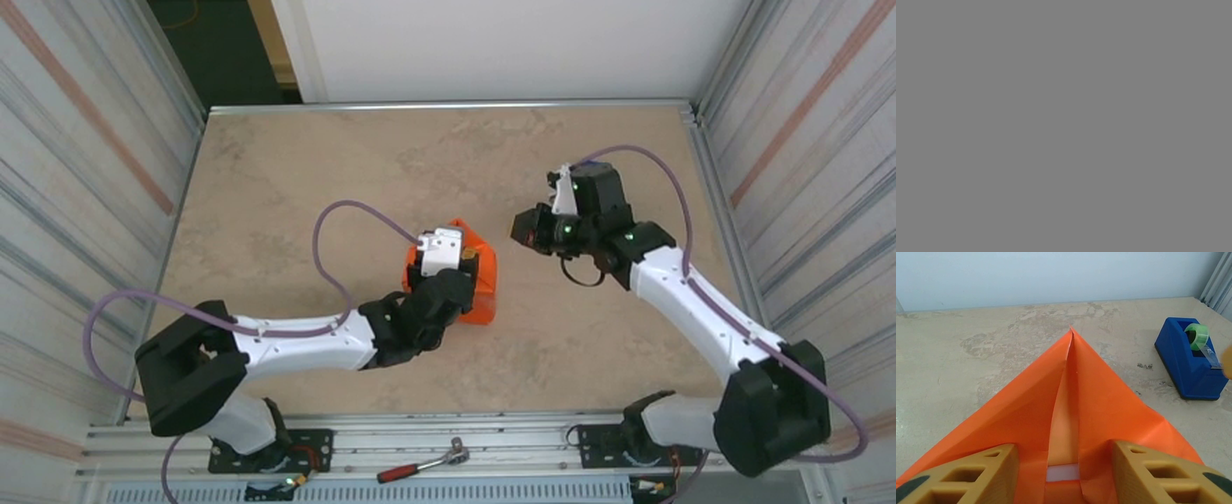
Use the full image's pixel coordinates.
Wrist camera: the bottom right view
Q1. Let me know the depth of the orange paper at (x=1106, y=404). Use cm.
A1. Around 8.8 cm.

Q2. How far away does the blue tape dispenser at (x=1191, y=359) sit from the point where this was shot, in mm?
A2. Estimated at 323 mm.

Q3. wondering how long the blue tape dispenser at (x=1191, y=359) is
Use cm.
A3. Approximately 15.8 cm.

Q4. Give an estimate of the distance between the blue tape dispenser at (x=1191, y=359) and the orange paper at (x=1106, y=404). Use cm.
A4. Roughly 30.3 cm.

